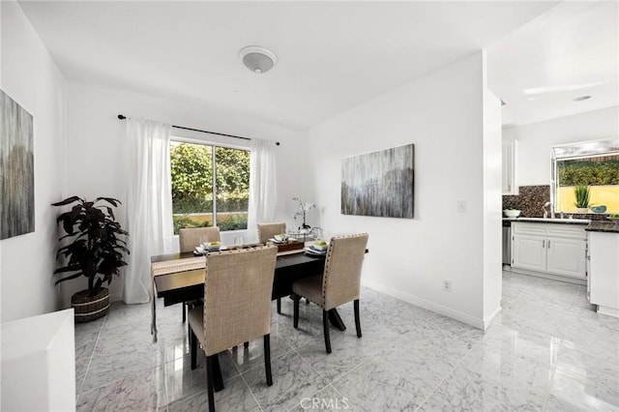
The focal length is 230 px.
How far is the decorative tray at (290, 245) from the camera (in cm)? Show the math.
Opposite edges: (277, 247), (304, 243)
True size ~ 27.3 cm
Size in the image = sqrt((304 - 277)**2 + (247 - 243)**2) = 27 px
Distance = focal length * true size / size in the image = 230 * 27.3 / 27 = 232.6 cm
